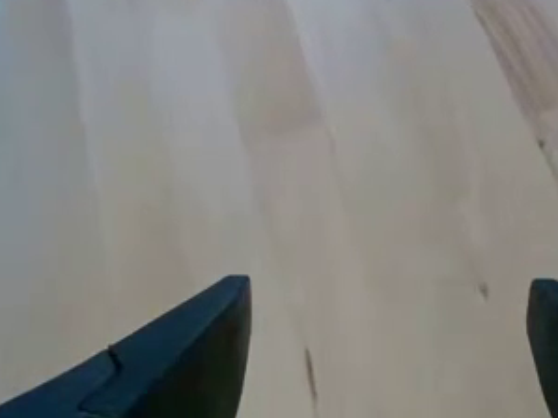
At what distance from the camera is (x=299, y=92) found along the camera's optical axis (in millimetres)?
333

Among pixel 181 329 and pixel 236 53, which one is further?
pixel 236 53

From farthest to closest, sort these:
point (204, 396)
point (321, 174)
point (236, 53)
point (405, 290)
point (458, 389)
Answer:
point (236, 53) → point (321, 174) → point (405, 290) → point (458, 389) → point (204, 396)

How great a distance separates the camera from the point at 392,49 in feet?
1.054

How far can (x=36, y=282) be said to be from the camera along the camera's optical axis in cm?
35.5

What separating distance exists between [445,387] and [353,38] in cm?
19.0

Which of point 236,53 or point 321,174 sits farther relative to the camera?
point 236,53

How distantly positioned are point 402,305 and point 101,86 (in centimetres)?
23.2

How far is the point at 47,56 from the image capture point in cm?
40.9

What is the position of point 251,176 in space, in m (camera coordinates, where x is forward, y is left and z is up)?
(0.328, 0.014, 0.018)

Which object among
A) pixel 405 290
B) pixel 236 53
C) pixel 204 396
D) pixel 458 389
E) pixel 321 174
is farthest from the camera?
pixel 236 53

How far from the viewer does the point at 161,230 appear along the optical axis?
0.337m

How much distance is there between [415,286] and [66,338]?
190 millimetres

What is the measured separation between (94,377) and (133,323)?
0.263 metres

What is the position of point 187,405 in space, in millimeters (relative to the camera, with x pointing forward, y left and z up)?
(77, 11, -24)

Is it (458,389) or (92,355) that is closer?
(458,389)

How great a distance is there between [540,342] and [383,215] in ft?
0.650

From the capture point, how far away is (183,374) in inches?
2.94

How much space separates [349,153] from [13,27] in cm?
26.7

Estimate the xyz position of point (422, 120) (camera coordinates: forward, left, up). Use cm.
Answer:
(30.2, -7.4, 4.5)

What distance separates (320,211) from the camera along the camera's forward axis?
307 millimetres

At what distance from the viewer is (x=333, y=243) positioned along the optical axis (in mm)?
299

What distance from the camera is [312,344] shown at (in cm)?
28.8
